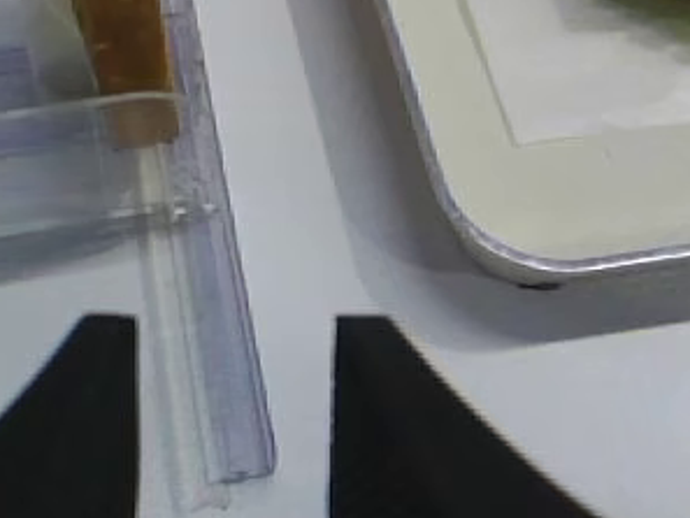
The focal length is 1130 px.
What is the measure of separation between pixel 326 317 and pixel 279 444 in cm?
3.6

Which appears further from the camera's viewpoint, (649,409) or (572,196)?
(572,196)

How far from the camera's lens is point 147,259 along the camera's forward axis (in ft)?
1.011

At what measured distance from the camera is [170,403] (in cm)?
29.0

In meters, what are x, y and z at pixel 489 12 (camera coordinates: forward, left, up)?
(0.354, -0.045, 0.077)

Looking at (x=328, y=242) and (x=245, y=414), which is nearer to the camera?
(x=245, y=414)

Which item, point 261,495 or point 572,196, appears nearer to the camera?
point 261,495

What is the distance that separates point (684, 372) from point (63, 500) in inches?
9.82

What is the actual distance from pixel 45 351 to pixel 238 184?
0.071 metres

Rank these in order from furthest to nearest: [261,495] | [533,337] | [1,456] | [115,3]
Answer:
[533,337] → [261,495] → [115,3] → [1,456]

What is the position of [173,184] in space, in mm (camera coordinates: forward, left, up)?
(319, 48, 21)

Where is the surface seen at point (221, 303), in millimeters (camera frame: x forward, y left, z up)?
(304, 33, -12)

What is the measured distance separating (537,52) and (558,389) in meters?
0.106

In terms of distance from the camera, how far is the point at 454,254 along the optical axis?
31.6 cm

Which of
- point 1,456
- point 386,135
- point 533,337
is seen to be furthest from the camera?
point 386,135

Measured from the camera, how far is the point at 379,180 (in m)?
0.326

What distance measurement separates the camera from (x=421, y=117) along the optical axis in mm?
312

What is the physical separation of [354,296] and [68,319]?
76 mm

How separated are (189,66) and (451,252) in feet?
0.316

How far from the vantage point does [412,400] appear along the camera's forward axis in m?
0.099

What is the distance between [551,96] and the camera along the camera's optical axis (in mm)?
341

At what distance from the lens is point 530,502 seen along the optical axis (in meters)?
0.085

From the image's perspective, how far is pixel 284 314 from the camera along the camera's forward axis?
304mm
